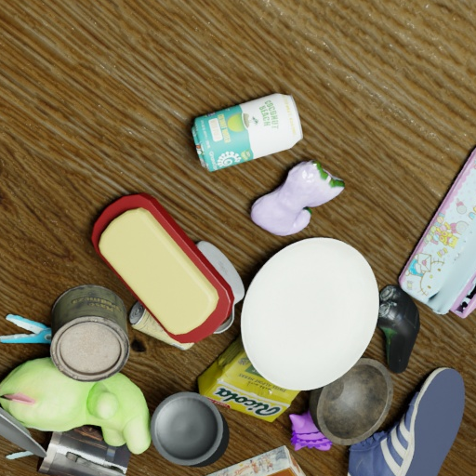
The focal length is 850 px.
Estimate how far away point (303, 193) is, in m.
0.90
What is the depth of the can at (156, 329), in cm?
102.9
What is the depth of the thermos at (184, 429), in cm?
109.7
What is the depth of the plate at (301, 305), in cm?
100.1
